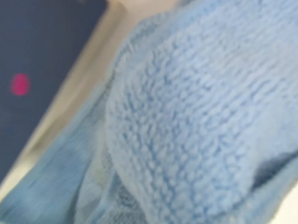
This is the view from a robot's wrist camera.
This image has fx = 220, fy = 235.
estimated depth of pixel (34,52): 11.7 cm
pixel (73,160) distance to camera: 12.8 cm
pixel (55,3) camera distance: 11.0 cm
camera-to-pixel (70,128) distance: 12.6 cm
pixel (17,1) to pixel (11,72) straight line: 3.3 cm
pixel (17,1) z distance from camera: 11.6 cm
